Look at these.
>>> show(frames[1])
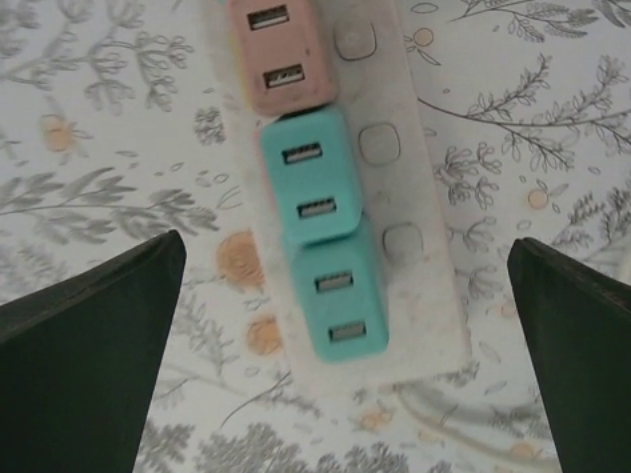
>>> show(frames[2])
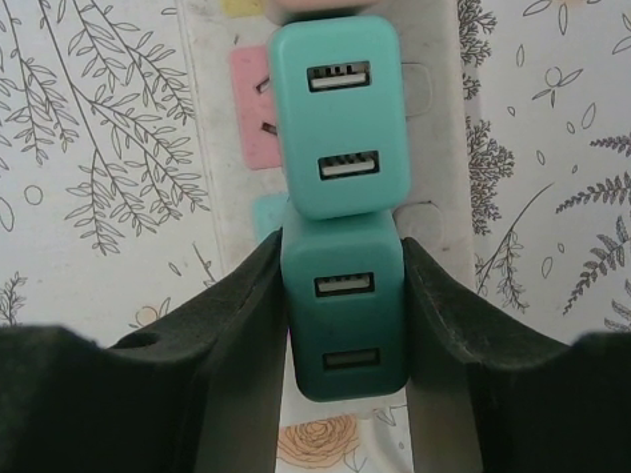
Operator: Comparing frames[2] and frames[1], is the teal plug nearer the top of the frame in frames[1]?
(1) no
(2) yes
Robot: 1
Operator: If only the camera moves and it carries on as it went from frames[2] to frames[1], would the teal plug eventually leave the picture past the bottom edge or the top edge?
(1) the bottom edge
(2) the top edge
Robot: 1
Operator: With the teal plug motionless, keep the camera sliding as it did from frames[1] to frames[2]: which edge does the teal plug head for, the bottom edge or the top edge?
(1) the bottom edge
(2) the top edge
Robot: 2
